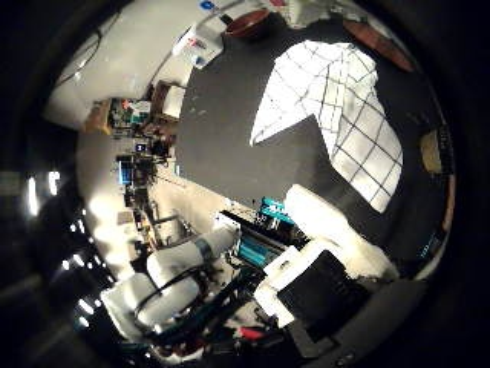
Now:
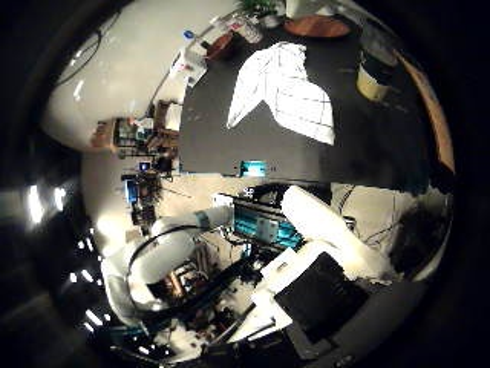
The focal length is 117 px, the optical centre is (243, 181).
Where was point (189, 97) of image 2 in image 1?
[194, 82]
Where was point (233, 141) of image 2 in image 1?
[255, 161]
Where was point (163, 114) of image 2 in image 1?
[162, 97]
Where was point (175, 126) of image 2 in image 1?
[175, 113]
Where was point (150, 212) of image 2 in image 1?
[144, 194]
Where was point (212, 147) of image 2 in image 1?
[221, 161]
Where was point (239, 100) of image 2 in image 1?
[274, 105]
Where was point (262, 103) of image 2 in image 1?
[311, 119]
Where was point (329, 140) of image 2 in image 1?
[381, 208]
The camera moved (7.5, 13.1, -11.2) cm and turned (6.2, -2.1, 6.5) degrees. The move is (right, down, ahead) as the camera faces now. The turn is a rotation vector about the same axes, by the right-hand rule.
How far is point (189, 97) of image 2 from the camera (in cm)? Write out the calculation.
In image 1: (194, 82)
Lens distortion: too large to triangulate
Estimated depth: about 63.7 cm
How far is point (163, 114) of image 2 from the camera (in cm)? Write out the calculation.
In image 1: (162, 97)
Lens distortion: too large to triangulate
Estimated depth: about 109.0 cm
